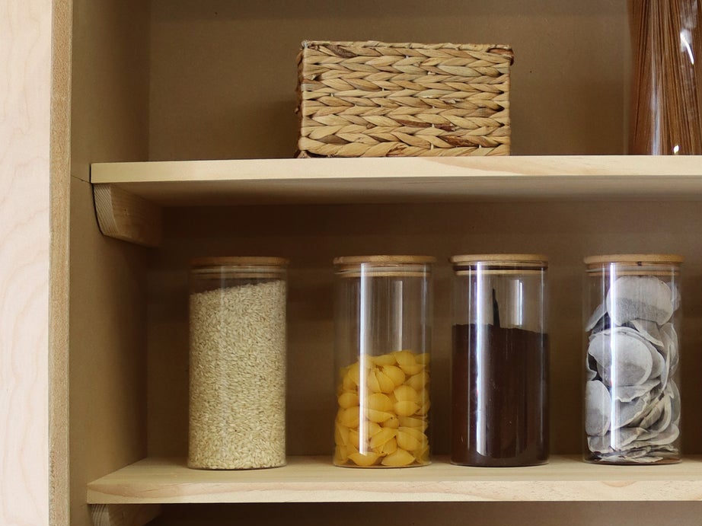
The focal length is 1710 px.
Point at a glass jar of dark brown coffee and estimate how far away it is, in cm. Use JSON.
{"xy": [499, 361], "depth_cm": 167.8}
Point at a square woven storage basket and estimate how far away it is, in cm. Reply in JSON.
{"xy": [404, 100], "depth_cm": 164.4}
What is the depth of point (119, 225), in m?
1.644
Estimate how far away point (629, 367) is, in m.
1.669
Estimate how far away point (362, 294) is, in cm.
171.4
